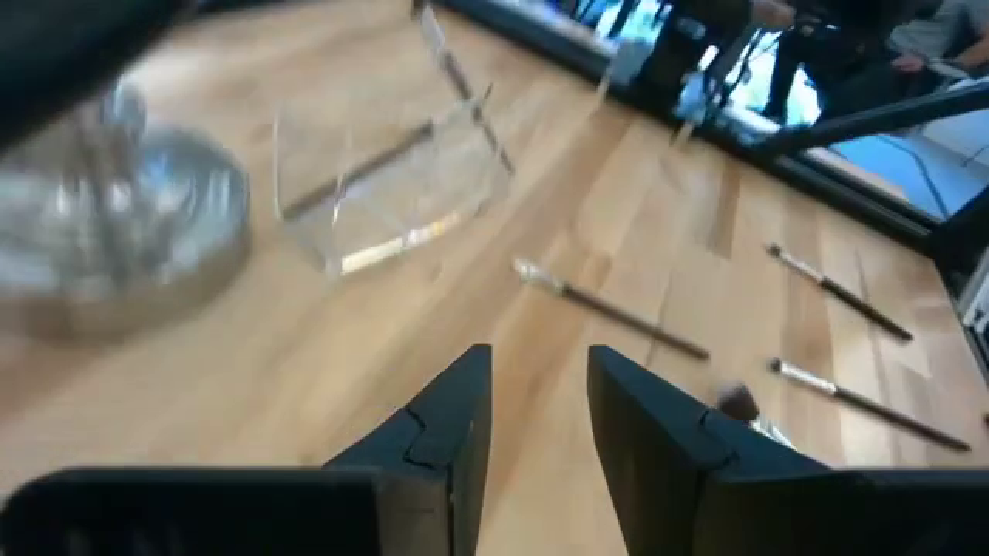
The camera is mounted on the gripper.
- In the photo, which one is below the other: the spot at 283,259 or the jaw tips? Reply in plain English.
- The jaw tips appear below the spot at 283,259 in the photo.
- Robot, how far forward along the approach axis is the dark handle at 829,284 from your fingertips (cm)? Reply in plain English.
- For the fingertips to be even with the dark handle at 829,284, the arm must advance 31.3 centimetres.
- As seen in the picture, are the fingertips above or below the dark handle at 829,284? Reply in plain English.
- In the picture, the fingertips are below the dark handle at 829,284.
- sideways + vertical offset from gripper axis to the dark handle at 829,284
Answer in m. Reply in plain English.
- The alignment correction needed for the dark handle at 829,284 in the gripper's frame is 0.279 metres to the right and 0.095 metres down.
